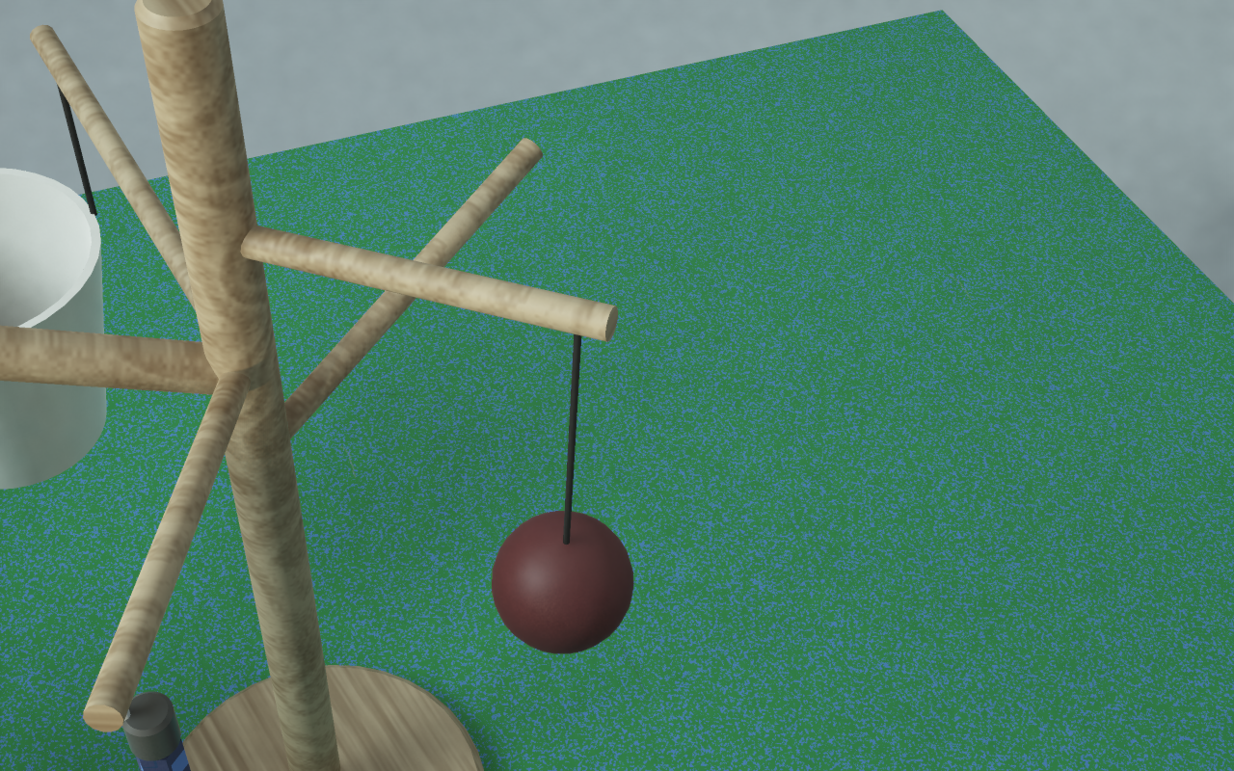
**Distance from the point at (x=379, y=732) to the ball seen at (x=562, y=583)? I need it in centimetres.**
23.4

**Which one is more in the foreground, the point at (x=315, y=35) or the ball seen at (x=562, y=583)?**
ball seen at (x=562, y=583)

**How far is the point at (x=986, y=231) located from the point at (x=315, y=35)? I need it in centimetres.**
142.0

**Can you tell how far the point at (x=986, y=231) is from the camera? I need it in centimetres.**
85.9

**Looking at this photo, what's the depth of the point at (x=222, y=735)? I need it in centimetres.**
60.1

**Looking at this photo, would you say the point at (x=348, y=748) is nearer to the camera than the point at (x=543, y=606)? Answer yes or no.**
No.

